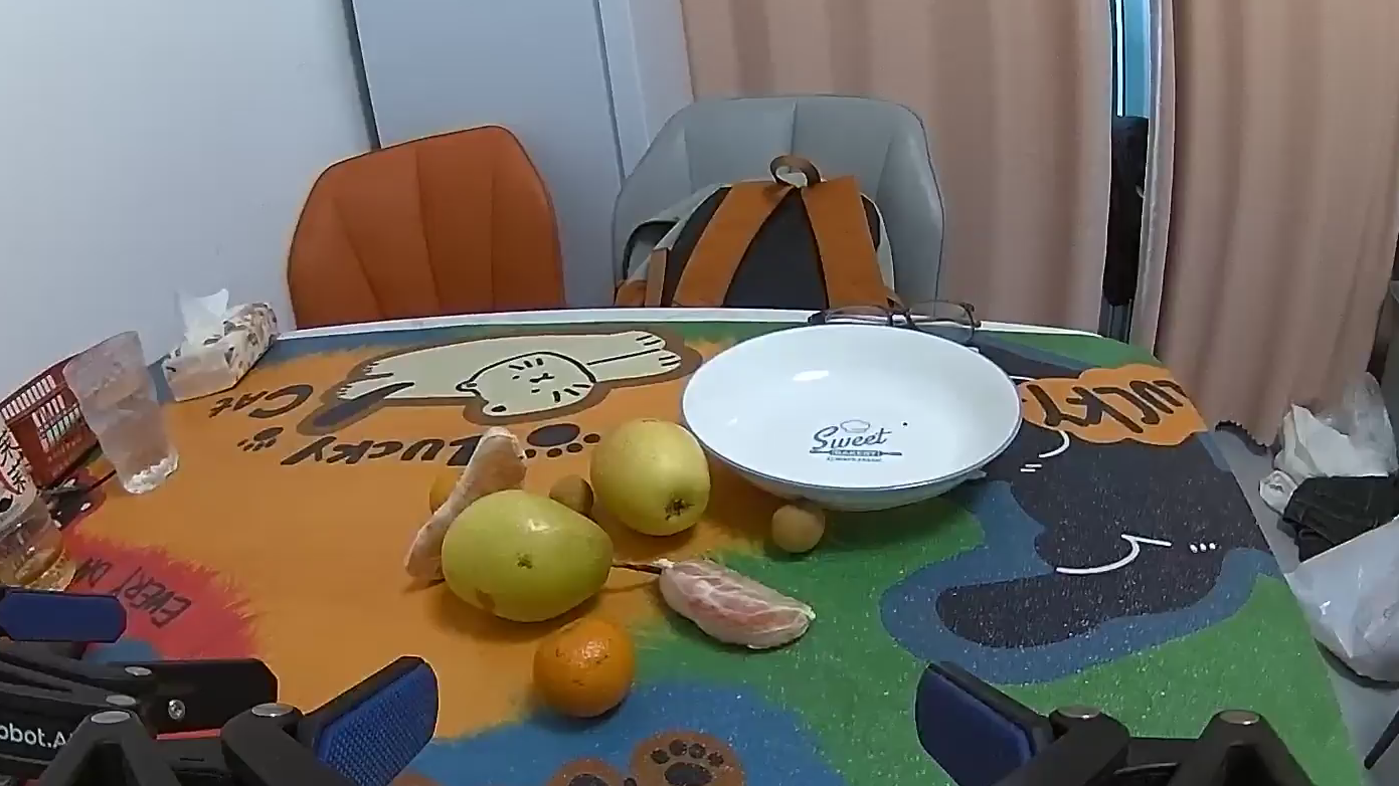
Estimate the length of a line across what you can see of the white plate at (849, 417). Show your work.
Physical size ≈ 19.7 cm
Edge pixels: (684, 416), (1020, 416)
Apparent size = 1020 - 684 = 336 px
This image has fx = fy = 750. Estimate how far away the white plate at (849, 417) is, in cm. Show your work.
Distance from the camera = focal length * physical size / apparent size = 750 * 19.7 / 336 = 44.0 cm
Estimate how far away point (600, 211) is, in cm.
124.6
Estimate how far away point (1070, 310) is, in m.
1.535
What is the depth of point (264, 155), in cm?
101.8
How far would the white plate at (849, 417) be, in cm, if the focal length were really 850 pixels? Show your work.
Distance from the camera = focal length * physical size / apparent size = 850 * 19.7 / 336 = 49.8 cm
